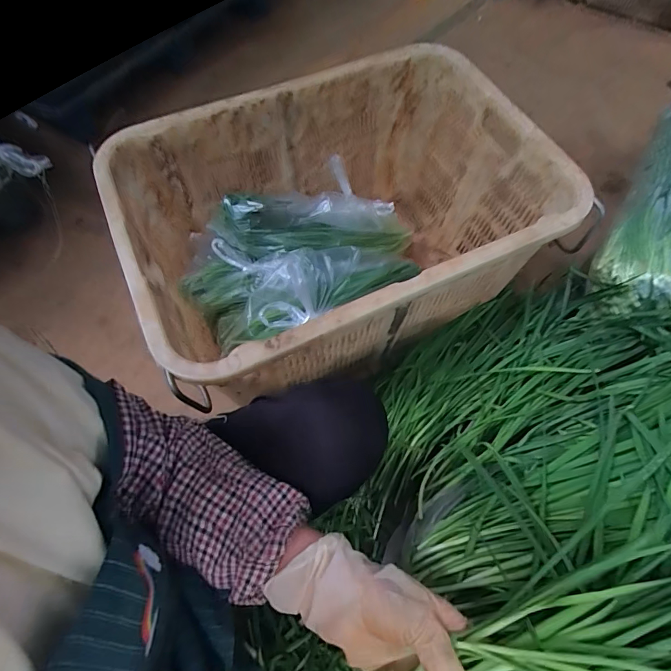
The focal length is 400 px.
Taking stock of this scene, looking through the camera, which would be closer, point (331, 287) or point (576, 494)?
point (576, 494)

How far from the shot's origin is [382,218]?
888mm

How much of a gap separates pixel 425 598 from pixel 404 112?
3.497 ft

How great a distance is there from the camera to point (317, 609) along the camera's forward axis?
0.282 metres

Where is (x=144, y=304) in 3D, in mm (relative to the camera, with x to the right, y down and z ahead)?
(-249, -40, 518)

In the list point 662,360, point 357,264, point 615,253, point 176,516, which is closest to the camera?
point 176,516

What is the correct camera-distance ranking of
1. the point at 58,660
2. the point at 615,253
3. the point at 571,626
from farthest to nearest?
the point at 615,253
the point at 571,626
the point at 58,660

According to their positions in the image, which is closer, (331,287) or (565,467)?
(565,467)

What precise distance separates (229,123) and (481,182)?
0.538 meters

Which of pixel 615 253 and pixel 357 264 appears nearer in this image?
pixel 615 253

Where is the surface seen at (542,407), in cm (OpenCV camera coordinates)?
(31.6, 11.0, 60.8)

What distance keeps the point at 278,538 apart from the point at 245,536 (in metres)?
0.025

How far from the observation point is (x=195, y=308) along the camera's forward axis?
785 millimetres

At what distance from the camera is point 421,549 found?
417 mm

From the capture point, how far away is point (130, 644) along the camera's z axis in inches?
9.05

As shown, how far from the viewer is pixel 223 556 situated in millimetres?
299

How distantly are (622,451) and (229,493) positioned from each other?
1.260 feet

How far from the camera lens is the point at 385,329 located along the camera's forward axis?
689 mm

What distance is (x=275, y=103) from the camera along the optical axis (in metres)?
0.774

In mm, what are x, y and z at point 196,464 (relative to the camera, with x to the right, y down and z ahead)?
(-116, 108, 332)

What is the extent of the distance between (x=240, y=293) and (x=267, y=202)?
190 millimetres

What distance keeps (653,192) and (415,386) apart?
0.521 m

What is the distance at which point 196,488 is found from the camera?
322 mm
